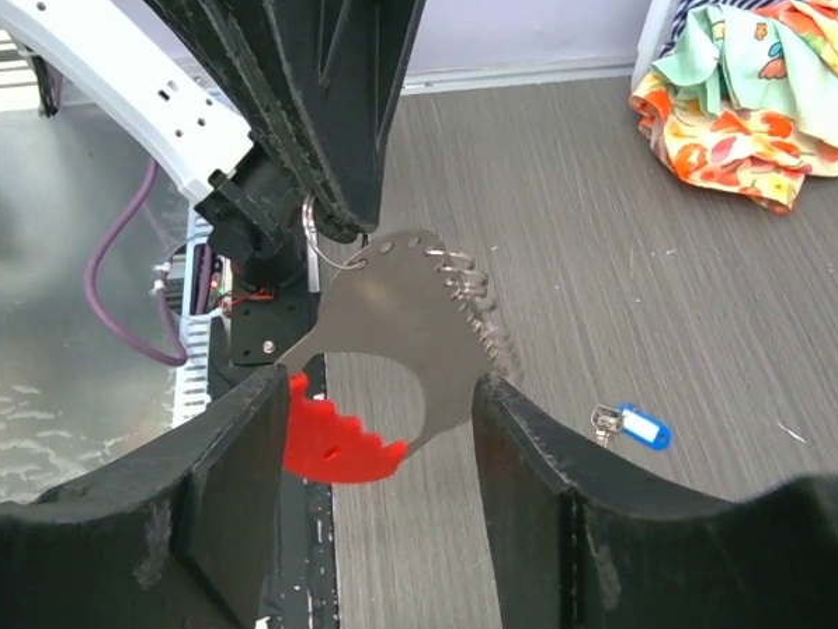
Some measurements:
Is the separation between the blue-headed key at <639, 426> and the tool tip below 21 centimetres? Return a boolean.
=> False
